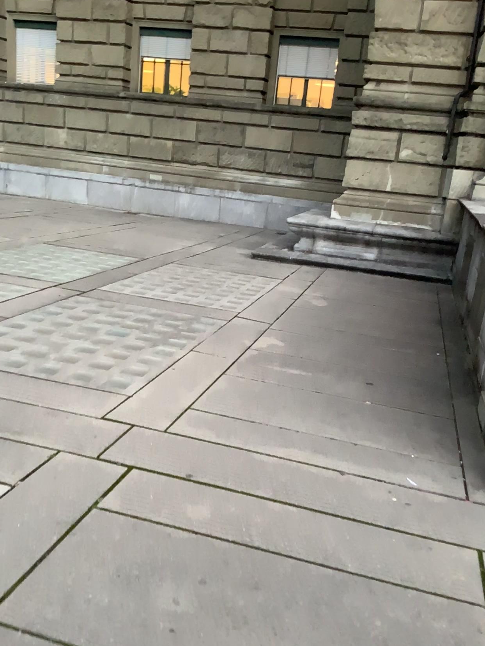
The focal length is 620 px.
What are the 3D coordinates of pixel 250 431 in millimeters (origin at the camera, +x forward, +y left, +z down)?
(3723, -46, 654)

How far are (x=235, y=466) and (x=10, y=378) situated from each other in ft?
5.80

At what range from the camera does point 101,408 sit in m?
3.80

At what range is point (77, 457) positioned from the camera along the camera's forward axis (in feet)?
10.5

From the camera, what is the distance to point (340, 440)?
3731 millimetres

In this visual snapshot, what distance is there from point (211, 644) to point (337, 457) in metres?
1.60

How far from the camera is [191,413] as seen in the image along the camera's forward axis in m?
3.88

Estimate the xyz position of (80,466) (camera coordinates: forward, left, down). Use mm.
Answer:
(3109, 810, 720)

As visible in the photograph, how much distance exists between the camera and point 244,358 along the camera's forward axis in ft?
16.3

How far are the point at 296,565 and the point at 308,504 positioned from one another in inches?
19.1

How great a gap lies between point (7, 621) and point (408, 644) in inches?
54.1

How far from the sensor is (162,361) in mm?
4744

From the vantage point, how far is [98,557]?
2449 mm

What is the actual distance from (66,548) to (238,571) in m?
0.69

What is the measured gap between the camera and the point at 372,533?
9.21 feet

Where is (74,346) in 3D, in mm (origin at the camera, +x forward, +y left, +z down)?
(4862, 1312, 188)

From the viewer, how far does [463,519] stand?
300cm
